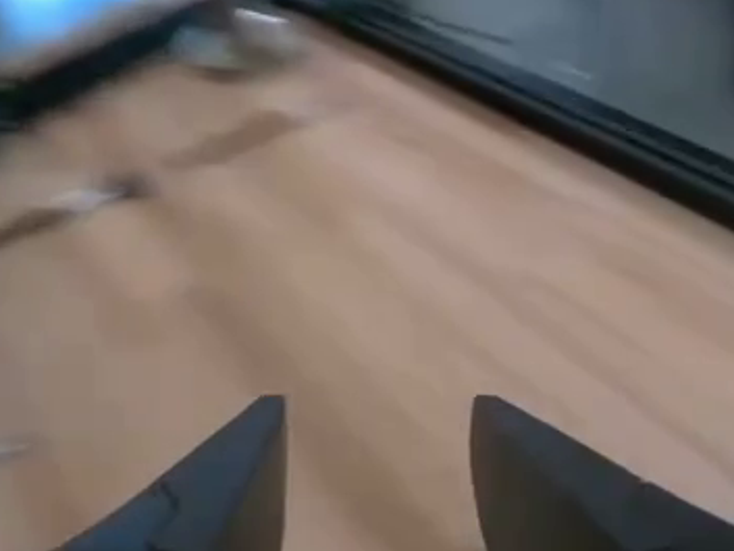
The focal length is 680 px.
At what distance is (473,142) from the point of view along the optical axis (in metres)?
0.501

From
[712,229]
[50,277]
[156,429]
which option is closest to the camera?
[156,429]

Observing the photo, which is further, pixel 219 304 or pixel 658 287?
pixel 219 304

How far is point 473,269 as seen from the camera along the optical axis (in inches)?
16.32

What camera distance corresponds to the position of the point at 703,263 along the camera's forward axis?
0.393 meters

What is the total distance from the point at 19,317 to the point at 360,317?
23.7 cm

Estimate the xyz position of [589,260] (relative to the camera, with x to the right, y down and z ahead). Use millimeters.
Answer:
(130, -8, 406)

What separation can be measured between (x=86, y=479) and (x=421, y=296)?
0.215 m

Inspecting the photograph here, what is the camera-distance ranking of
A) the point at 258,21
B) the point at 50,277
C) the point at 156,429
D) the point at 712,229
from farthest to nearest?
the point at 258,21
the point at 50,277
the point at 712,229
the point at 156,429

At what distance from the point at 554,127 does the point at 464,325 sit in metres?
0.184

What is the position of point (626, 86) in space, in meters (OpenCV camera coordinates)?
(0.715, -0.521, 1.941)

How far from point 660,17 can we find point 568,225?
202.0 centimetres

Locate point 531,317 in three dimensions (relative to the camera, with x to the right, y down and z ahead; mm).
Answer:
(91, 24, 384)

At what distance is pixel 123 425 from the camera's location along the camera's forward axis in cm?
37.0

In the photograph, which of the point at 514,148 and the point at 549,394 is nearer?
the point at 549,394

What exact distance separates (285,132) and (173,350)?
0.223 meters

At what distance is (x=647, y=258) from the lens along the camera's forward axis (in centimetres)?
40.1

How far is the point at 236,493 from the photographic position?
6.8 centimetres

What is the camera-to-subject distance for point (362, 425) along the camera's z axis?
0.350 meters

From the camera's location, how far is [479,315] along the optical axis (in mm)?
389

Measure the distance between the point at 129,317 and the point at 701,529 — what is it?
0.409 meters

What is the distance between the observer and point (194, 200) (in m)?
0.504

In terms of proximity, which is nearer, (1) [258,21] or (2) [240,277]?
(2) [240,277]
